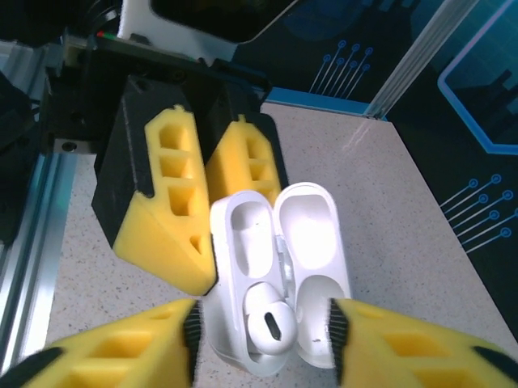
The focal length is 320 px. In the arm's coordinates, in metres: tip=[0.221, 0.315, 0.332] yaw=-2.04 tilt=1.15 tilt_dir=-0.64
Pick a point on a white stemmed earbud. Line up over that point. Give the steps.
White stemmed earbud: pixel (272, 322)
Going straight down, the gripper lands at: (260, 318)
Error right in the picture ≈ 0.004 m
Error up in the picture ≈ -0.001 m
Picture right, in the arm's axes = (cos(yaw), sin(yaw)) = (cos(-2.04), sin(-2.04)) = (-0.452, -0.892)
Picture up, in the arm's axes = (-sin(yaw), cos(yaw)) = (0.892, -0.452)
Move = error right · picture right + error up · picture up = 0.004 · (-0.452, -0.892) + (-0.001) · (0.892, -0.452) = (-0.003, -0.003) m
Goal = tip + move = (0.221, 0.315) + (-0.003, -0.003) = (0.218, 0.312) m
Distance to move = √((-0.003)² + (-0.003)²) = 0.004 m
Lined up before moving (within 0.02 m)? 0.004 < 0.02, so yes
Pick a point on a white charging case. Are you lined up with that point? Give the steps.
White charging case: pixel (286, 246)
Going straight down, the gripper lands at: (260, 318)
Error right in the picture ≈ 0.008 m
Error up in the picture ≈ 0.023 m
Picture right, in the arm's axes = (cos(yaw), sin(yaw)) = (cos(-2.04), sin(-2.04)) = (-0.452, -0.892)
Picture up, in the arm's axes = (-sin(yaw), cos(yaw)) = (0.892, -0.452)
Move = error right · picture right + error up · picture up = 0.008 · (-0.452, -0.892) + 0.023 · (0.892, -0.452) = (0.017, -0.018) m
Goal = tip + move = (0.221, 0.315) + (0.017, -0.018) = (0.238, 0.297) m
Distance to move = √(0.017² + (-0.018)²) = 0.025 m
Lined up (within 0.02 m)? 0.025 ≥ 0.02, so no
